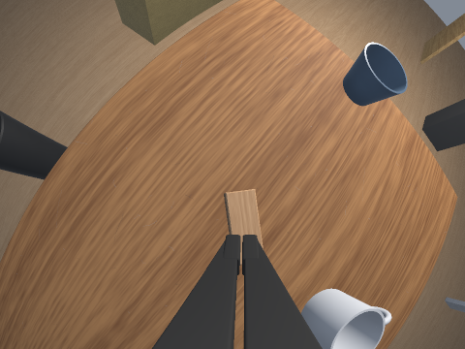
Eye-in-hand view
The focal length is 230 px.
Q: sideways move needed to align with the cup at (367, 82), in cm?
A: right: 16.8
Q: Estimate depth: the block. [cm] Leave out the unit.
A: 24.0
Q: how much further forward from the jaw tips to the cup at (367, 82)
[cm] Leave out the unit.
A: 16.2
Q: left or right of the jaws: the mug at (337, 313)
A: right
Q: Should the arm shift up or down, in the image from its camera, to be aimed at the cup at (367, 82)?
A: up
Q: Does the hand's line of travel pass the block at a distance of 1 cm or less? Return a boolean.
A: false
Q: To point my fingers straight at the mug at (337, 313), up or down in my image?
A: down
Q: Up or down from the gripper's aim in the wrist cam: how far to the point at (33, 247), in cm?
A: down: 7.3
